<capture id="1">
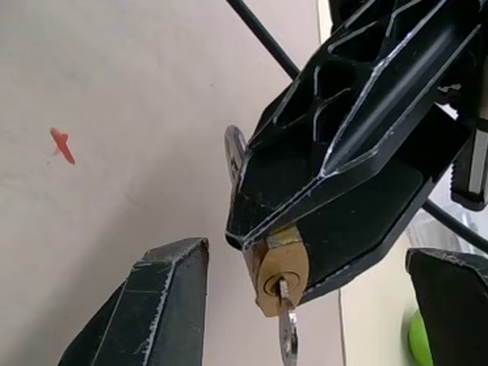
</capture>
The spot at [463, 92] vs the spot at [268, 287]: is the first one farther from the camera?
Yes.
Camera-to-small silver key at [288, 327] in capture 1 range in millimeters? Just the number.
108
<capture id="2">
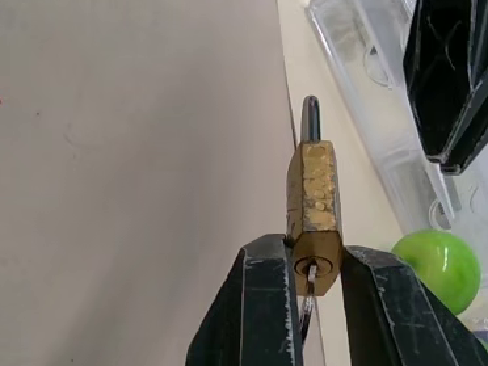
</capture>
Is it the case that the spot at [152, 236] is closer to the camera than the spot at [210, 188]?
Yes.
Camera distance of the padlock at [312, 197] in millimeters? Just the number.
112
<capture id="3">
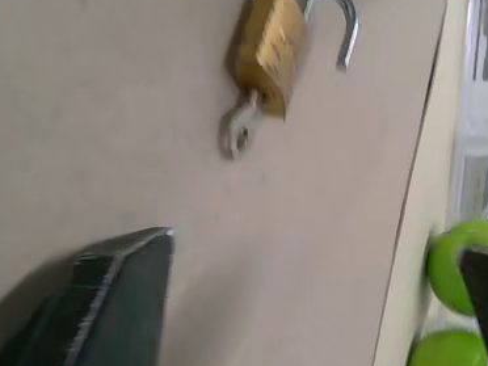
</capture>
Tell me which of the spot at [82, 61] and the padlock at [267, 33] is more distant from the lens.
padlock at [267, 33]
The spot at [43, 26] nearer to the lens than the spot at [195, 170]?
Yes.
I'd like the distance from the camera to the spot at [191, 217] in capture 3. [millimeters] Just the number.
115
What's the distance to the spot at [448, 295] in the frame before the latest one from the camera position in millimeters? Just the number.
394
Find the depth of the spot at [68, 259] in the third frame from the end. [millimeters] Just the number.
209
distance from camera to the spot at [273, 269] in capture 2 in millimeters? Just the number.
81
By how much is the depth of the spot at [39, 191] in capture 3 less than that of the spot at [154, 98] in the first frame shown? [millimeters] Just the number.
196
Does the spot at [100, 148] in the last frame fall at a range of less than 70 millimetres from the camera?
No.
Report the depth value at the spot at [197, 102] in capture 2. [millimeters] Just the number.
310
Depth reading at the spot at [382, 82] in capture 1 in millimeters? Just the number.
98
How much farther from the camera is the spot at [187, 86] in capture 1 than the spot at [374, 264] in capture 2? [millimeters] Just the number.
217
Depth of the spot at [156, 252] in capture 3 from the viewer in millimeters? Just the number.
87
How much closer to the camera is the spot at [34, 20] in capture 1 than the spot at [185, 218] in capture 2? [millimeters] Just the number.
36
